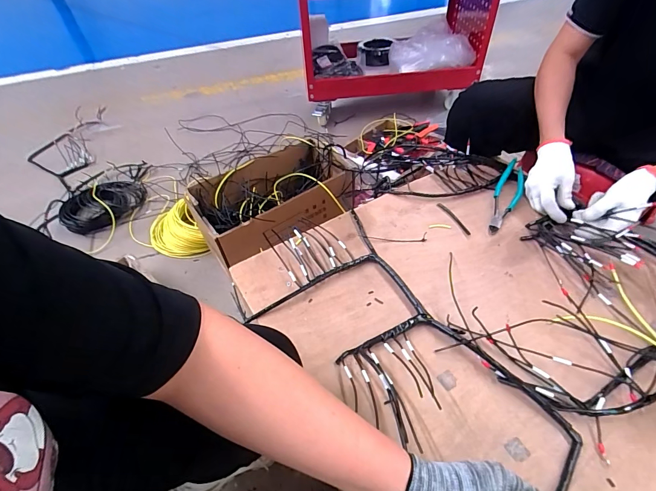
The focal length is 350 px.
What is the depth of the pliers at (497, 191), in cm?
71.1
